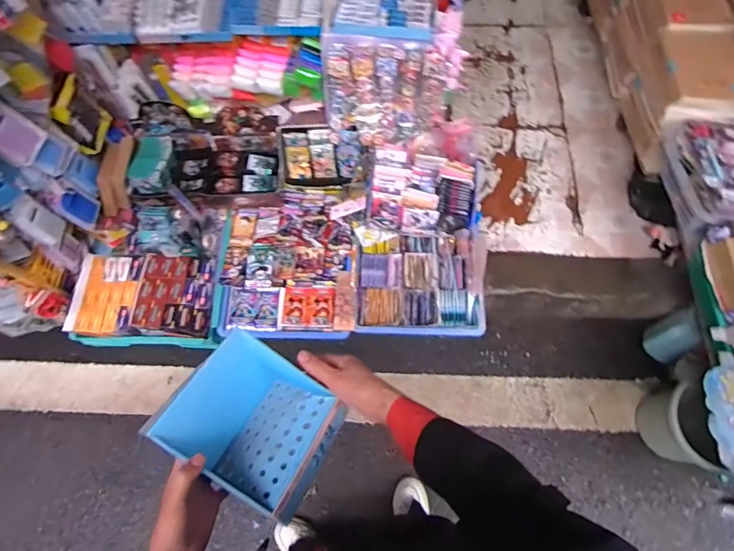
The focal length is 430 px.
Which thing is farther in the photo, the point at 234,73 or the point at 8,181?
the point at 234,73

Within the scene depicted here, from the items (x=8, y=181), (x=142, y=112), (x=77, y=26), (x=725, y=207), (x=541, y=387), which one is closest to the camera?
(x=8, y=181)

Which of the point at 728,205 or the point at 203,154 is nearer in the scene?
the point at 728,205

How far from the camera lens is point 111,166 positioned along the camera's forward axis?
1.196 meters

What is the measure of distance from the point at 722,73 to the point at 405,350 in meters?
1.169

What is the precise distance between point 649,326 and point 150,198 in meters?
1.589

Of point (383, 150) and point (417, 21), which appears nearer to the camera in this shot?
point (417, 21)

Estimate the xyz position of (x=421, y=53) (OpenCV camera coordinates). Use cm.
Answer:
(13.7, -55.5, 108.4)

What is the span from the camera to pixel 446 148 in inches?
48.25

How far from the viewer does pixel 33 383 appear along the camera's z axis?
1.392 m

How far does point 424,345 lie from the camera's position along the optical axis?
55.41 inches

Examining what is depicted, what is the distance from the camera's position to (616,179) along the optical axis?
1.472 m

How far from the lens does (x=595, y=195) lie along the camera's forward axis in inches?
57.02

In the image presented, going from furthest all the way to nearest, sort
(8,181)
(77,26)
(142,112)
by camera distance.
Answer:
(142,112)
(77,26)
(8,181)

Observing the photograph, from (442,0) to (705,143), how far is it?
0.745 metres

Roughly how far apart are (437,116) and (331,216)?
1.340ft

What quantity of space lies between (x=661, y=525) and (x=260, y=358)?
135.0cm

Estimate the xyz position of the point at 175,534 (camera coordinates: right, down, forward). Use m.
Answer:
(-0.200, 0.270, 0.451)

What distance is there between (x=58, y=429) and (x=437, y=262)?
1279mm

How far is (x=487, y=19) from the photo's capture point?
1.728m

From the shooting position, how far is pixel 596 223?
55.45 inches

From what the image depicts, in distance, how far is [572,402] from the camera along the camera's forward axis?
1.376 meters

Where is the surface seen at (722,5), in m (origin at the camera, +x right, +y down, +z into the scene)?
(1.034, -0.784, 1.261)
